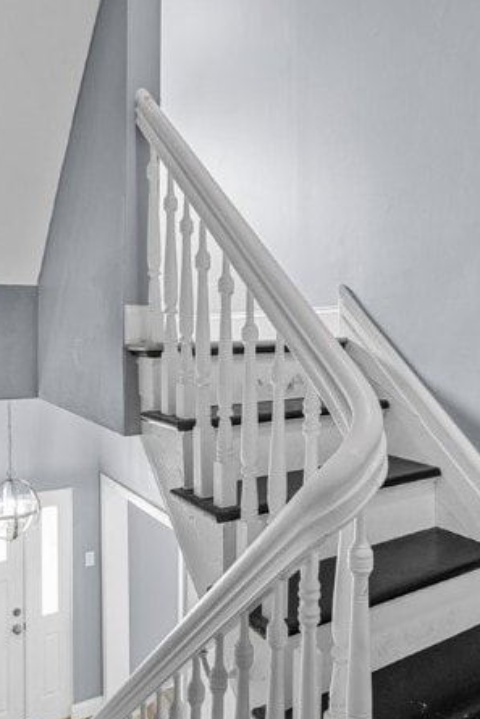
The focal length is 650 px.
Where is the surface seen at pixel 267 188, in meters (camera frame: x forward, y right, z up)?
(3.09, 0.13, 0.80)

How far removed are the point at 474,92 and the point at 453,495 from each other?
1.25m

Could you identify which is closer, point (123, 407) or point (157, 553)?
point (123, 407)

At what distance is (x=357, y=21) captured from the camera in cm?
253

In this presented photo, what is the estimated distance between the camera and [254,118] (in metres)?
3.20

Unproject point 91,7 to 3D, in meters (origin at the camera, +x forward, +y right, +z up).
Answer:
(2.05, -0.46, 1.09)

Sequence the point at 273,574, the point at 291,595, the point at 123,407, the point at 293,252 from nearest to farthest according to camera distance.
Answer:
the point at 273,574
the point at 291,595
the point at 123,407
the point at 293,252

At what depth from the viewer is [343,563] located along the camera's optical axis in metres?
1.08

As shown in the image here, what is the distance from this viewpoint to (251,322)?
1594mm

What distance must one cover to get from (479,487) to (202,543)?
2.82 ft

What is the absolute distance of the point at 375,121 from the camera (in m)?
2.44

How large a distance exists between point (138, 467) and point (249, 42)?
2.85 meters

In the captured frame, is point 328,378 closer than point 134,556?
Yes

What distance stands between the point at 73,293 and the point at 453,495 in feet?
4.66

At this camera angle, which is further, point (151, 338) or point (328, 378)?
point (151, 338)

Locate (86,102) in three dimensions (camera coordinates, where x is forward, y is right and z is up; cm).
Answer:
(215, -50, 84)

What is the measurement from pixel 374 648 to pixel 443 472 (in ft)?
2.15

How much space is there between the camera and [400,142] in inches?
91.8

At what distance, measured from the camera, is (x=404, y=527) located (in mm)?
1982

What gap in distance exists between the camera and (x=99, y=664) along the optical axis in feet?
18.3

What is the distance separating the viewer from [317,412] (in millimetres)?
1299

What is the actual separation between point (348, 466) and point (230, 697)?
1287 mm

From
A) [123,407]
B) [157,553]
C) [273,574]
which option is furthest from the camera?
[157,553]
